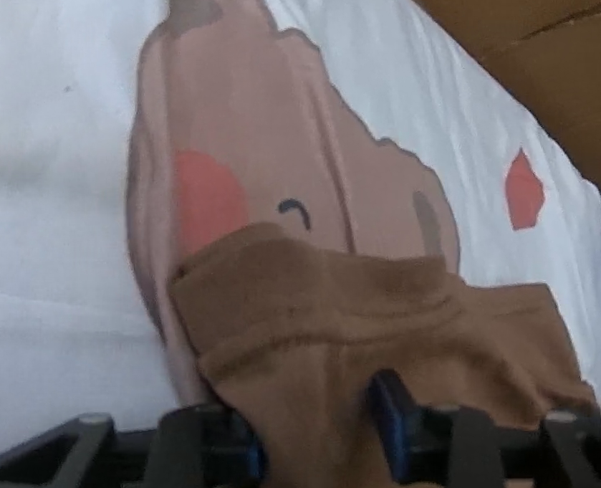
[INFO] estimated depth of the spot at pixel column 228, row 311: 13.2 centimeters
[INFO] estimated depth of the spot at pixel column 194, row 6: 17.2 centimeters
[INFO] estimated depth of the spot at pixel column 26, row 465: 7.9 centimeters
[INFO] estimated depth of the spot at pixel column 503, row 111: 39.0 centimeters
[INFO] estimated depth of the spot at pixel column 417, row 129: 27.5 centimeters
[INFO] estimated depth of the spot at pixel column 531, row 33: 37.2 centimeters
